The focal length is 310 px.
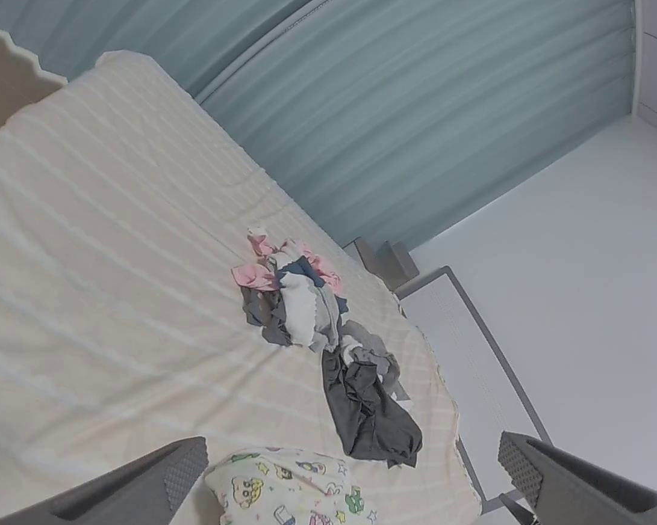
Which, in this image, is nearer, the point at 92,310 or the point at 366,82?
the point at 92,310

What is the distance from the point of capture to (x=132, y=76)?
76.8 centimetres

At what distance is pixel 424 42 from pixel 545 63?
0.830 metres

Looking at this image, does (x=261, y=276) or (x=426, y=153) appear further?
(x=426, y=153)

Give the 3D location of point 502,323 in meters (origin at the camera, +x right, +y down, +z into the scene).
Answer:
(1.036, 0.353, 1.676)

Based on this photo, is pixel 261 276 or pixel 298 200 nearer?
pixel 261 276

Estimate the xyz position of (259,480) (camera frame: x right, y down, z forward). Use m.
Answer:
(-0.091, 0.273, 0.337)

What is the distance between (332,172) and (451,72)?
2.742 feet

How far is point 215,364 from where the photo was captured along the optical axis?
0.491 m

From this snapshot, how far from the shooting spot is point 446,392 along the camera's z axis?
1.386 meters

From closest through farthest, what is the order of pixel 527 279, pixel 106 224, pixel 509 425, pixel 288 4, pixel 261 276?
pixel 106 224 → pixel 261 276 → pixel 288 4 → pixel 509 425 → pixel 527 279

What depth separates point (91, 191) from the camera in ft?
1.513

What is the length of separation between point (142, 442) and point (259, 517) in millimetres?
161

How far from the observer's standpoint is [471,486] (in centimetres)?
117.9

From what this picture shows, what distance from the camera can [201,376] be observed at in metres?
0.451

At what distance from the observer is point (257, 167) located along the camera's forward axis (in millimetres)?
1287

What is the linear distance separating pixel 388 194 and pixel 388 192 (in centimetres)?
2.0

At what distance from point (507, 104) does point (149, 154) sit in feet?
6.141

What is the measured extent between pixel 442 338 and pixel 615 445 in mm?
1142

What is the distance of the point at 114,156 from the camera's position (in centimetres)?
55.6

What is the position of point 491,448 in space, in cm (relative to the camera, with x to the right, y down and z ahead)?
(83.5, 96.0, 132.1)

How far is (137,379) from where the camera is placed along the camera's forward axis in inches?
14.16

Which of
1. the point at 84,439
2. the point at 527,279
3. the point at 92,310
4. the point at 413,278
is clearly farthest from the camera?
the point at 413,278
